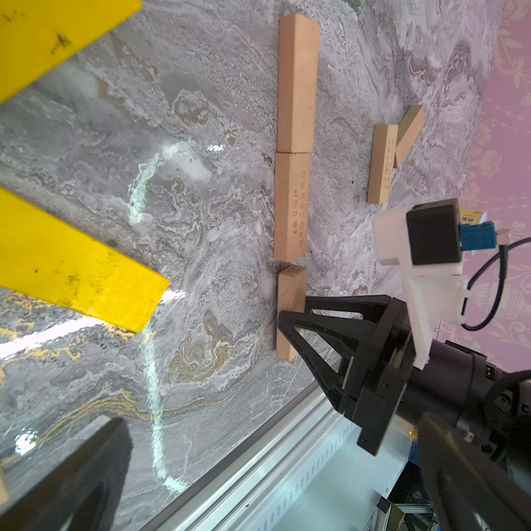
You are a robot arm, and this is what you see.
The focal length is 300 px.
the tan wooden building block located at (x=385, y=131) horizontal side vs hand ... right
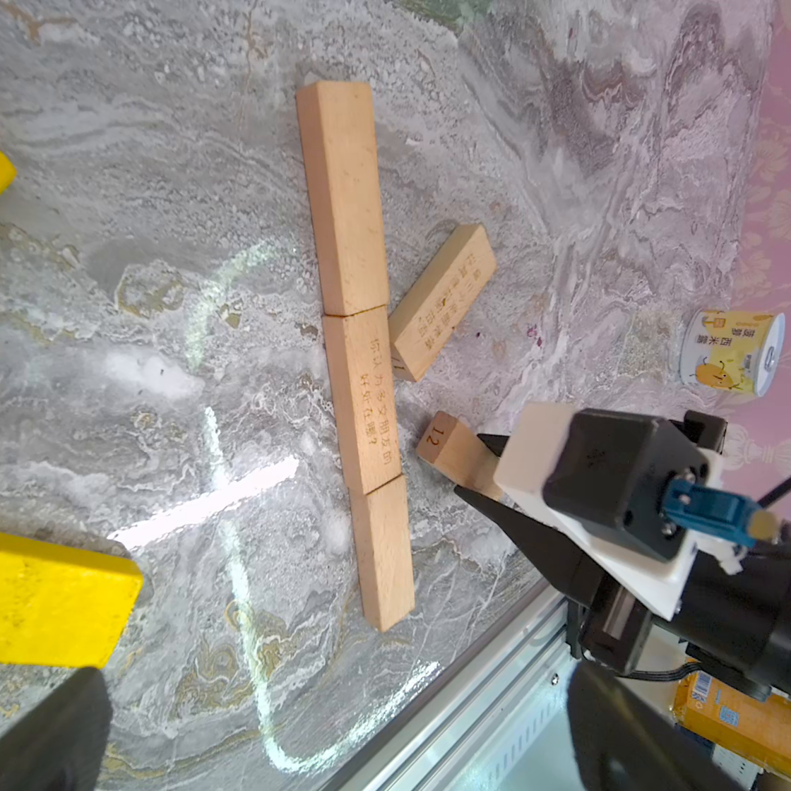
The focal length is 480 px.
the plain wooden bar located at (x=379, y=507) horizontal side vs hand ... right
